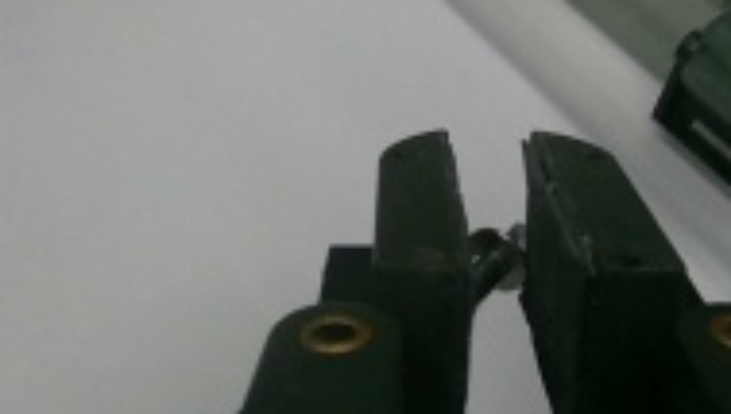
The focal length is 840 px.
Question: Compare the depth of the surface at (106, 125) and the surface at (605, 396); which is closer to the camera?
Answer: surface at (605, 396)

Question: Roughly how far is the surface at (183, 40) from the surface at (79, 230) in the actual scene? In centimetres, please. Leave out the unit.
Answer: 5.0

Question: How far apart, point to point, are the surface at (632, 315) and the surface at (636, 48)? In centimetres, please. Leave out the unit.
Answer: 11.3

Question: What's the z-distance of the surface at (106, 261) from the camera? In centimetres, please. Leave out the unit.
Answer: 16.3

